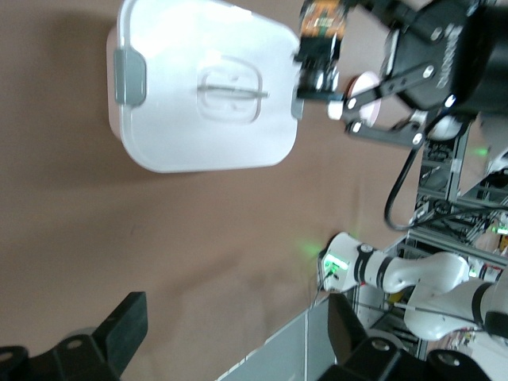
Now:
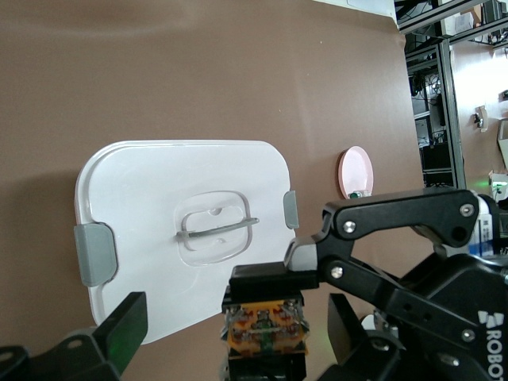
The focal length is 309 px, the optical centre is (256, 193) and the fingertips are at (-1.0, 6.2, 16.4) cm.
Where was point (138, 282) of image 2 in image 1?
[160, 115]
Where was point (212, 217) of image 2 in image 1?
[229, 81]
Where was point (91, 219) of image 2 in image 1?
[129, 46]
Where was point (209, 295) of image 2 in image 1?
[213, 151]
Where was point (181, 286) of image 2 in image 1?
[193, 133]
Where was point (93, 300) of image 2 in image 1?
[122, 121]
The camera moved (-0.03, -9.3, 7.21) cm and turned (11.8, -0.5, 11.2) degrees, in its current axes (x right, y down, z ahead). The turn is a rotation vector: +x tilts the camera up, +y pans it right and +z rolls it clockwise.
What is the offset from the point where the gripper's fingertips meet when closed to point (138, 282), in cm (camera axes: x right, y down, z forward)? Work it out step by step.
Same point in image 1: (160, 115)
Lens distortion: small
Corrected for the turn = (160, 115) rotated by (-11.8, 0.5, -11.2) degrees = (158, 199)
Disparity in y = 199 - 282 = -83 px
Pixels from centre = 199 - 193 = 6 px
Depth = (focal length × move down - pixels from centre × move ahead) / disparity = (309 × (-9.3) - 6 × 7.21) / (-83) = (-2873.7 - 43.26) / (-83) = -2916.96 / (-83) = 35.1 cm
Right of the camera = (x - centre x) × depth / focal length = (138 - 256) × 35.1 / 309 = -13.4 cm
Down from the camera = (y - centre y) × depth / focal length = (282 - 193) × 35.1 / 309 = 10.1 cm
Offset = (right, down, depth) - fingertips = (-13.4, 10.1, 35.1) - (-1.0, 6.2, 16.4) = (-12.4, 3.9, 18.7) cm
Between the fingers? no
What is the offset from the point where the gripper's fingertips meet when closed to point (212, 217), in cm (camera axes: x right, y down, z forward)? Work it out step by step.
Same point in image 1: (229, 81)
Lens distortion: small
Corrected for the turn = (229, 81) rotated by (-11.8, 0.5, -11.2) degrees = (219, 155)
Disparity in y = 155 - 217 = -62 px
Pixels from centre = 155 - 193 = -38 px
Depth = (focal length × move down - pixels from centre × move ahead) / disparity = (309 × (-9.3) - (-38) × 7.21) / (-62) = (-2873.7 - (-273.98)) / (-62) = -2599.72 / (-62) = 41.9 cm
Right of the camera ≈ -6.0 cm
Down from the camera ≈ 3.1 cm
Offset = (right, down, depth) - fingertips = (-6.0, 3.1, 41.9) - (-1.0, 6.2, 16.4) = (-5.0, -3.1, 25.5) cm
Between the fingers? no
